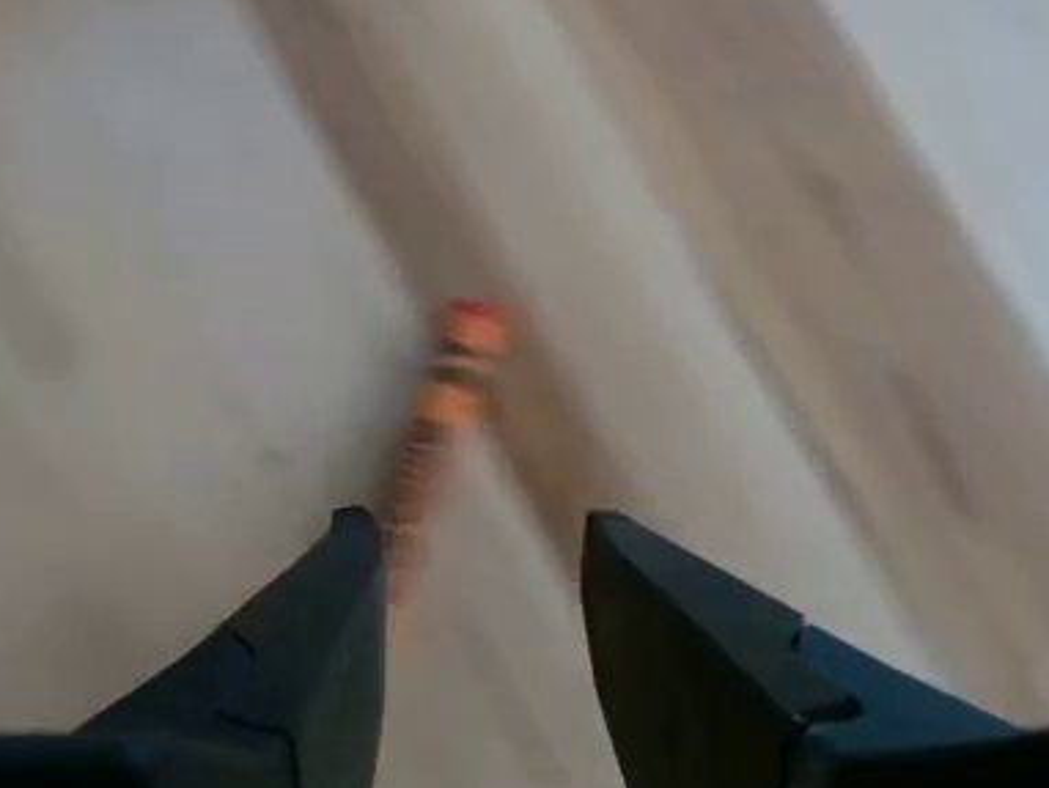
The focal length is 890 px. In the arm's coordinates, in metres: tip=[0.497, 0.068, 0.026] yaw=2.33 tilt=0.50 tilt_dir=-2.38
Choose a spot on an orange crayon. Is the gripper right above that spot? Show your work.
Orange crayon: at (470, 322)
Going straight down, the gripper lands at: (483, 540)
Error right in the picture ≈ -0.002 m
Error up in the picture ≈ 0.032 m
Picture right, in the arm's axes = (cos(yaw), sin(yaw)) = (cos(2.33), sin(2.33)) = (-0.688, 0.725)
Picture up, in the arm's axes = (-sin(yaw), cos(yaw)) = (-0.725, -0.688)
Move = error right × picture right + error up × picture up = -0.002 × (-0.688, 0.725) + 0.032 × (-0.725, -0.688) = (-0.022, -0.023) m
Goal = tip + move = (0.497, 0.068) + (-0.022, -0.023) = (0.475, 0.045) m
Length of the move = √((-0.022)² + (-0.023)²) = 0.032 m
Lined up (within 0.02 m)? 0.032 ≥ 0.02, so no
